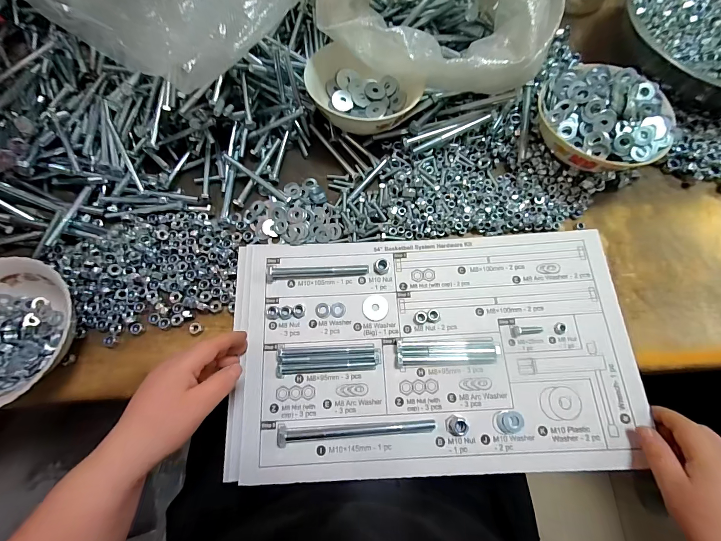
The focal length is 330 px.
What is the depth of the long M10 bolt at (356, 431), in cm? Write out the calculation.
Endpoints: (276, 436), (432, 430)
Physical size ≈ 15.1 cm
Size in the image = √((432 - 276)² + (436 - 430)²) = 156 px
Distance from the camera = focal length · physical size / size in the image = 330 · 15.1 / 156 = 31.9 cm
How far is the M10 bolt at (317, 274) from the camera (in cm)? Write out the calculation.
Endpoints: (266, 274), (368, 272)
Physical size ≈ 11.4 cm
Size in the image = √((368 - 266)² + (274 - 272)²) = 102 px
Distance from the camera = focal length · physical size / size in the image = 330 · 11.4 / 102 = 36.9 cm
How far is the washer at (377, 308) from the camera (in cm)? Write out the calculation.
Endpoints: (375, 294), (375, 321)
Physical size ≈ 3.0 cm
Size in the image = 321 - 294 = 27 px
Distance from the camera = focal length · physical size / size in the image = 330 · 3.0 / 27 = 36.7 cm
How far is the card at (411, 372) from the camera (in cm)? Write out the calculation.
Endpoints: (230, 394), (641, 378)
Physical size ≈ 43.2 cm
Size in the image = √((641 - 230)² + (394 - 378)²) = 411 px
Distance from the camera = focal length · physical size / size in the image = 330 · 43.2 / 411 = 34.7 cm
